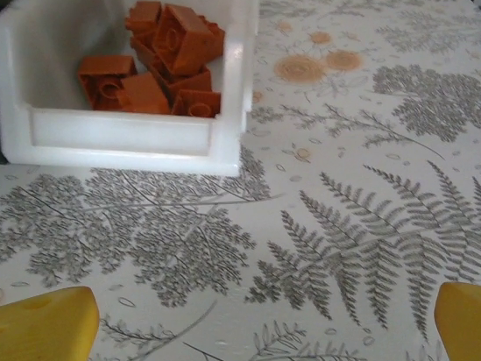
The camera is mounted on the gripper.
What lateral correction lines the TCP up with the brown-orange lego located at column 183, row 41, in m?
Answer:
left: 0.048 m
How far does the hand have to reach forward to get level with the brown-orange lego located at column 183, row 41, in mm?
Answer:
about 151 mm
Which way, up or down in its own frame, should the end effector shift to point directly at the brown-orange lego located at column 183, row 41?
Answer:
up
